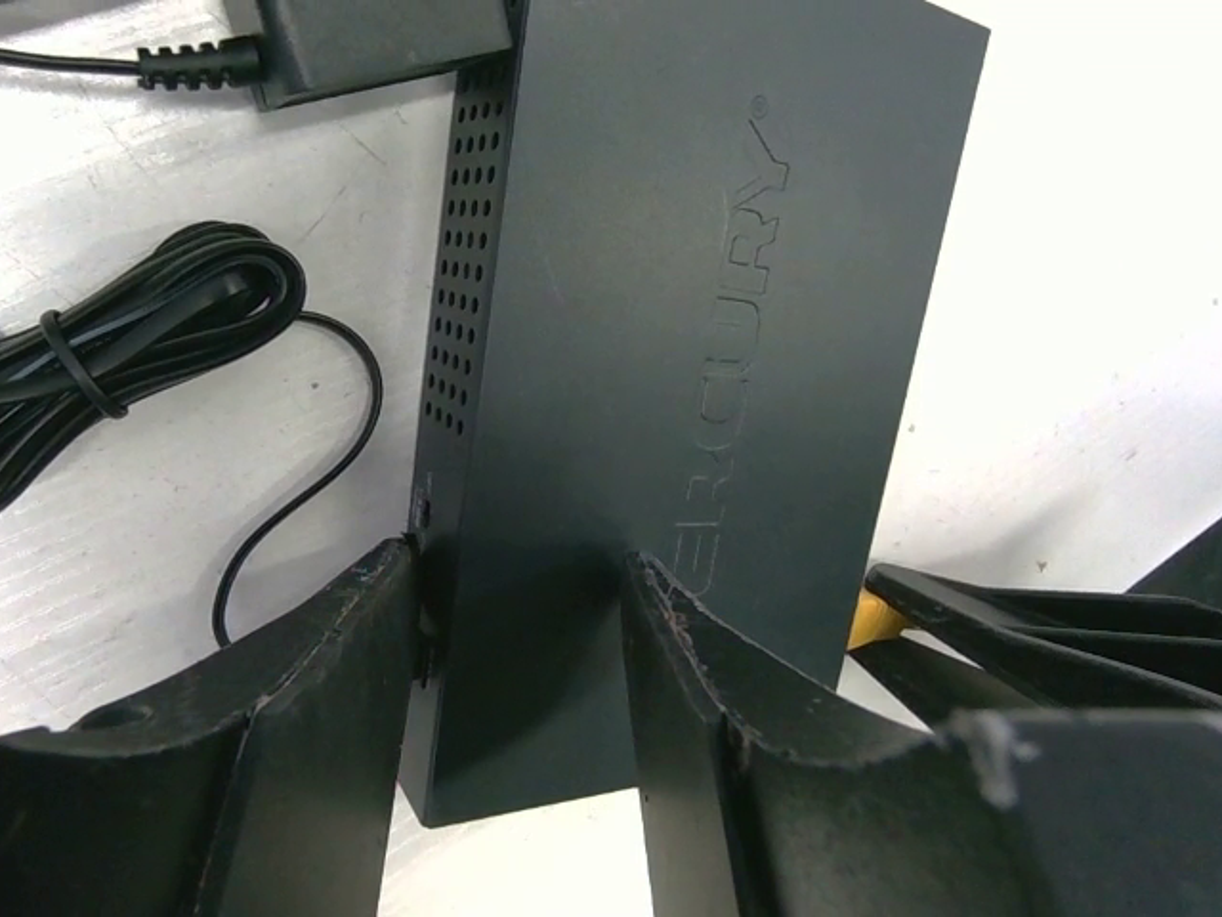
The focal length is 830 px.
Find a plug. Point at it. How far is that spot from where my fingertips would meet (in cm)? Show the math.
Where the fingertips would meet: pixel (520, 563), depth ≈ 14.9 cm
Plug: pixel (342, 46), depth ≈ 10.8 cm
Ahead = object depth - fingertip depth = 10.8 - 14.9 = -4.1 cm
Right of the fingertips ≈ -2.2 cm
Down from the fingertips ≈ -7.3 cm
Distance = √(ahead² + right² + down²) = √((-4.1)² + (-2.2)² + (-7.3)²) = 8.7 cm
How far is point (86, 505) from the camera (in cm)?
13.0
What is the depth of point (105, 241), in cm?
12.2
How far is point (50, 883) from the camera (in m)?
0.046
